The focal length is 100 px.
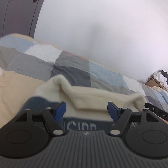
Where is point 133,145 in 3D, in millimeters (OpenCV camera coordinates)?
(29, 37, 44)

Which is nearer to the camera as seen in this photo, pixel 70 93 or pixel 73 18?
pixel 70 93

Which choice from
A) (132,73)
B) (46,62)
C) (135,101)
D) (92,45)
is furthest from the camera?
(132,73)

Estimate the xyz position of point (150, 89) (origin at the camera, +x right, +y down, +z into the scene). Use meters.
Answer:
(0.572, 0.053, 0.703)

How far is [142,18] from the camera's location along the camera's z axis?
0.71 meters

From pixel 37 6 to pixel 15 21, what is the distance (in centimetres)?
36.9

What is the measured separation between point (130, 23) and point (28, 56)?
96.4cm

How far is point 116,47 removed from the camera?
96.9cm

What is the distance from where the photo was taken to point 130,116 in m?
0.08

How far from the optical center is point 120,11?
28.17 inches

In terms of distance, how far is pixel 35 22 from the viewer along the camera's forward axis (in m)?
0.82

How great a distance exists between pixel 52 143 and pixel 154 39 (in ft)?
4.19

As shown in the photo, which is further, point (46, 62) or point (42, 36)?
point (42, 36)

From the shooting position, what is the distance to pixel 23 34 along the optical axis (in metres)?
0.91

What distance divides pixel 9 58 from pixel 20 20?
872mm

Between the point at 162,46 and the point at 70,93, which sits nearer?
the point at 70,93

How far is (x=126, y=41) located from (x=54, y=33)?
0.79m

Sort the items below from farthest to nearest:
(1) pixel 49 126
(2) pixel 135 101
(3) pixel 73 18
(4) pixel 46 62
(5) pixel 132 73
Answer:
(5) pixel 132 73 → (3) pixel 73 18 → (4) pixel 46 62 → (2) pixel 135 101 → (1) pixel 49 126

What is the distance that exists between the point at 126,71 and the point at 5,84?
1210 mm

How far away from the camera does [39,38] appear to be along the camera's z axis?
37.31 inches

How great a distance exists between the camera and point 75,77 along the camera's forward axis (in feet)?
1.43

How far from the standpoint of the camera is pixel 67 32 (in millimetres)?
903

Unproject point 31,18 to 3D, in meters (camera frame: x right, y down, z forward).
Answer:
(-0.603, -0.730, 0.789)
